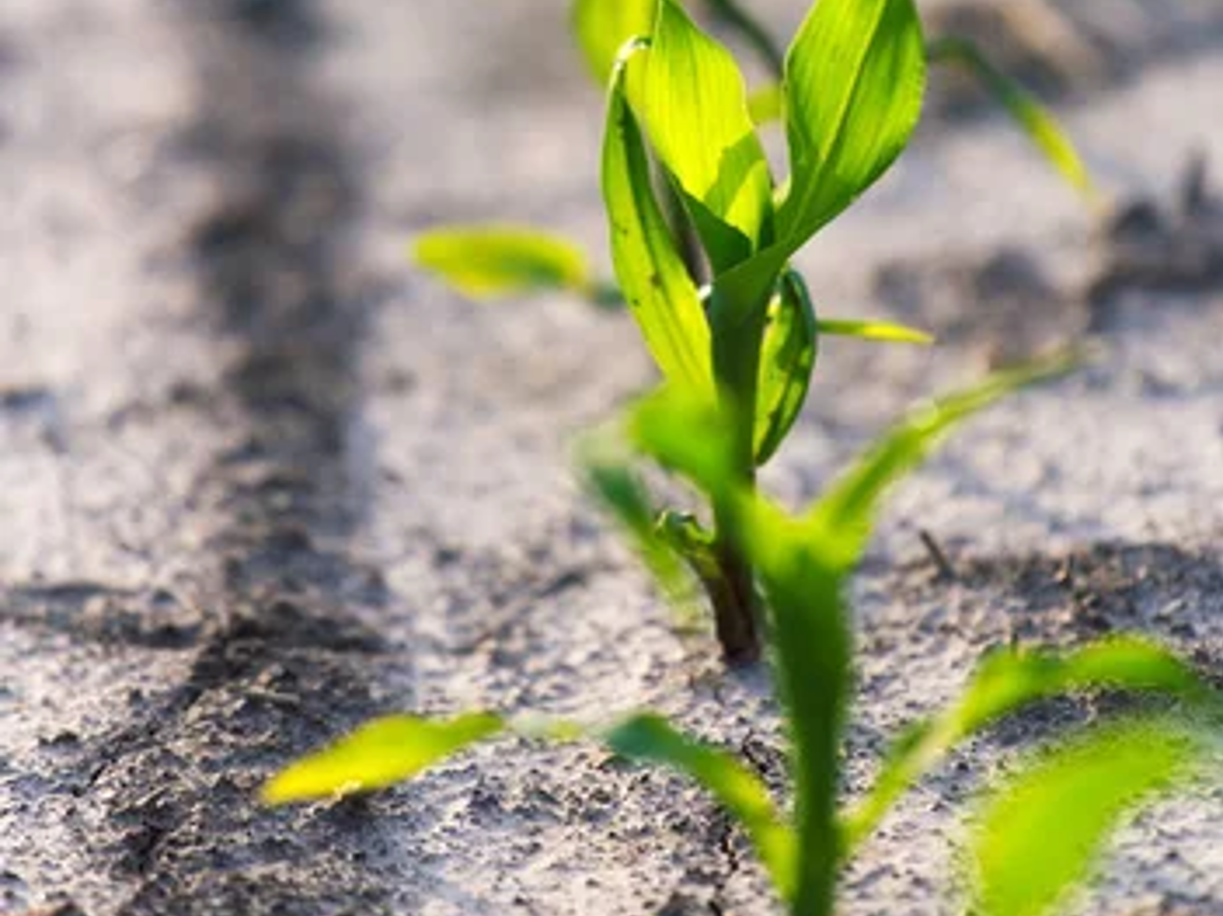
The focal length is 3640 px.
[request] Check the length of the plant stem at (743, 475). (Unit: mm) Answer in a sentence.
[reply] At full length, the plant stem at (743, 475) measures close to 56 millimeters.
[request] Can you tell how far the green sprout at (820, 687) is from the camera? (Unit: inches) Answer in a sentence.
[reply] The z-distance from the camera to the green sprout at (820, 687) is 17.7 inches.
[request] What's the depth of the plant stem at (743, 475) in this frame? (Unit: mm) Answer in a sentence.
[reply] The distance from the camera to the plant stem at (743, 475) is 507 millimeters.
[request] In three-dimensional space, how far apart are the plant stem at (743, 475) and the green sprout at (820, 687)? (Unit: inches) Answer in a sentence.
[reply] The Euclidean distance from the plant stem at (743, 475) to the green sprout at (820, 687) measures 2.5 inches.
